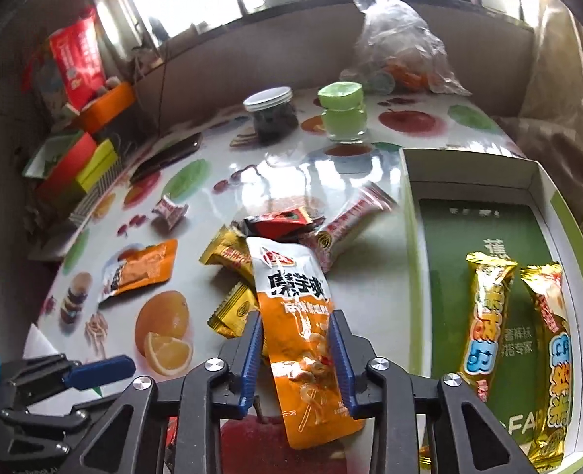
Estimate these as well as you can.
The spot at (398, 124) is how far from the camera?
~28.0 centimeters
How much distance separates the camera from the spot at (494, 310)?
~9.2 centimeters
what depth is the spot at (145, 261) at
~22.3 centimeters
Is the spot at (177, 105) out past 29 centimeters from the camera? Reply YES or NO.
YES
